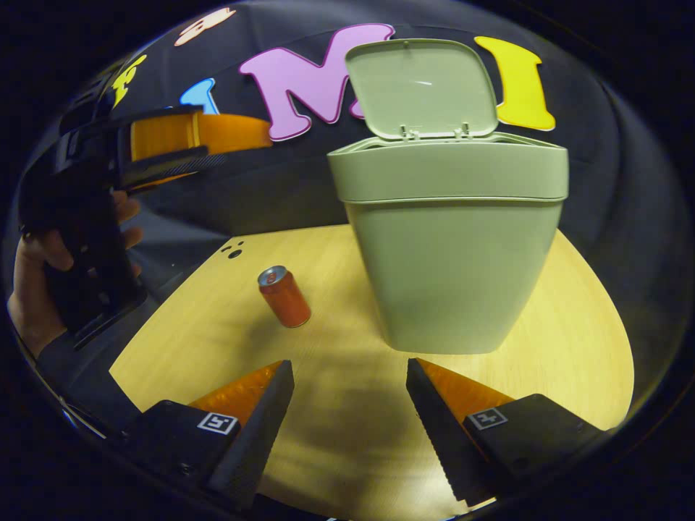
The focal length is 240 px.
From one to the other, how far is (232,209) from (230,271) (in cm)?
24.0

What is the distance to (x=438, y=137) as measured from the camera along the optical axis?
267mm

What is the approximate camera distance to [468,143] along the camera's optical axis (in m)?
0.114

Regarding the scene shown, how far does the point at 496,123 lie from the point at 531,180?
0.686 feet

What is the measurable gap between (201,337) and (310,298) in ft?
0.888

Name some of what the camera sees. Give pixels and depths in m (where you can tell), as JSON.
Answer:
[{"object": "can", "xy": [284, 297], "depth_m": 0.357}, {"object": "tabletop", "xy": [577, 347]}, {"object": "bin", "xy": [454, 274], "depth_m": 0.186}]

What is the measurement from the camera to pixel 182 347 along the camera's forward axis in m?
0.390

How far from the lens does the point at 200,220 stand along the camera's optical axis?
2.507 feet

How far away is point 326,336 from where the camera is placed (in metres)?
0.362

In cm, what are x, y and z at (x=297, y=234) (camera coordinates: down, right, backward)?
(-9.7, -16.3, -75.4)

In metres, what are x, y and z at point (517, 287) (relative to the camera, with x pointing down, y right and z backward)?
(0.027, 0.156, -0.171)

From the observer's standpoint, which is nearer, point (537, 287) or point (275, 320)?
point (537, 287)

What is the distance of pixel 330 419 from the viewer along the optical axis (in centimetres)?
23.0

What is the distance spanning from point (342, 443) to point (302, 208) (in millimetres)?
647

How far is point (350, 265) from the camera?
0.527 m

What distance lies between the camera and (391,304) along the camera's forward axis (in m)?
0.240

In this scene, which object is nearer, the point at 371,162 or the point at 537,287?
the point at 371,162

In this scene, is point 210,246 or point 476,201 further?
point 210,246
